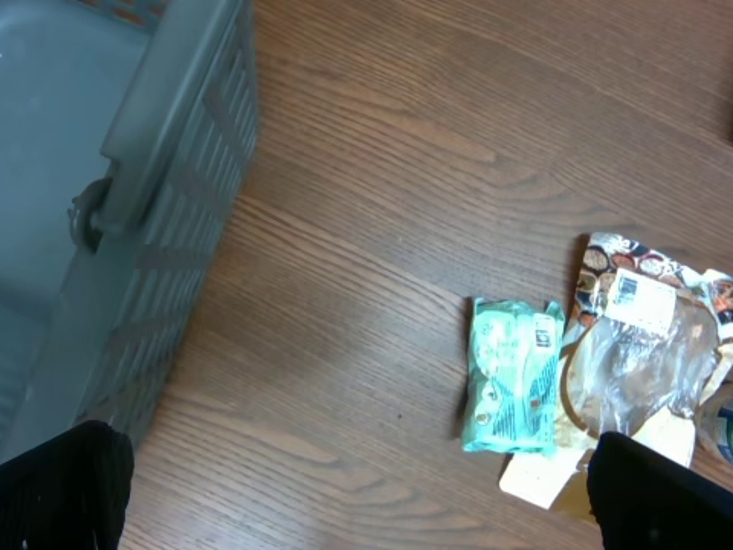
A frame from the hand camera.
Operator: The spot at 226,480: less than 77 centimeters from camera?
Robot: Yes.
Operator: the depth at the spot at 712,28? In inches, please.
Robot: 17.1 inches.
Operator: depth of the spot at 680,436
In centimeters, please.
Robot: 39.6 centimeters.
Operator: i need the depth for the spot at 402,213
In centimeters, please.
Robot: 41.2 centimeters.
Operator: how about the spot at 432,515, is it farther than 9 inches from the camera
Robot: Yes.
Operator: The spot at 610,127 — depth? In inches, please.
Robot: 16.7 inches.
